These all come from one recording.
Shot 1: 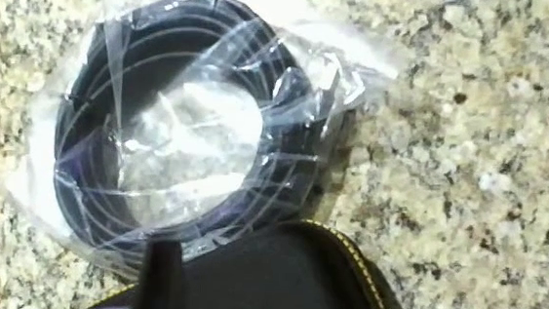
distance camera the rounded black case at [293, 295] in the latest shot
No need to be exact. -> Approximately 27 centimetres
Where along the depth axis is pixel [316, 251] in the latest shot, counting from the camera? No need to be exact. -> Approximately 28 centimetres
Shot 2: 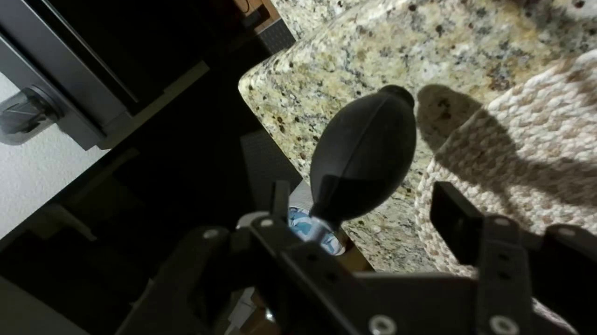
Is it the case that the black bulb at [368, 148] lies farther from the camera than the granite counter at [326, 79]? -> No
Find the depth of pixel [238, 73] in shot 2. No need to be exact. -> Approximately 178 centimetres
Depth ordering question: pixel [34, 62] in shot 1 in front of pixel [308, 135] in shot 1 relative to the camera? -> No
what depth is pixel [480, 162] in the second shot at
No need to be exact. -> Approximately 25 centimetres
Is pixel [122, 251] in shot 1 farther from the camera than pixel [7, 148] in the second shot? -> No
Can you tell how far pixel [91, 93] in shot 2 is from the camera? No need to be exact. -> Approximately 100 centimetres
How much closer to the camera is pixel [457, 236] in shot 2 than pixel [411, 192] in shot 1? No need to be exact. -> 18 centimetres
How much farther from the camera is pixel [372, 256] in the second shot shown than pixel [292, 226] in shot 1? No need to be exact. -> 14 centimetres
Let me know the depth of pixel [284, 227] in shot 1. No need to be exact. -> Approximately 28 centimetres
